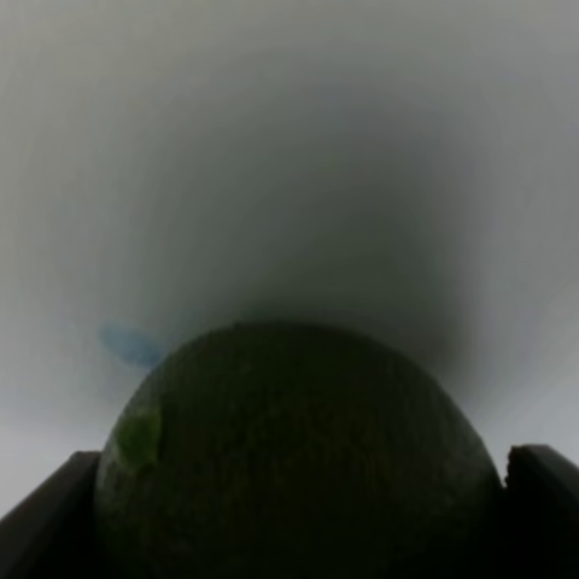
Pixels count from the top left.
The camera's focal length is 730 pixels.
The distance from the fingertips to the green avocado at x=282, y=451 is 0.03 m.
